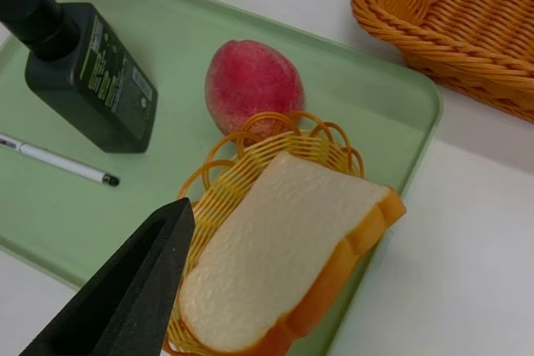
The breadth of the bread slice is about 13 cm.
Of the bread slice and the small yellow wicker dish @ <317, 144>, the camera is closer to the bread slice.
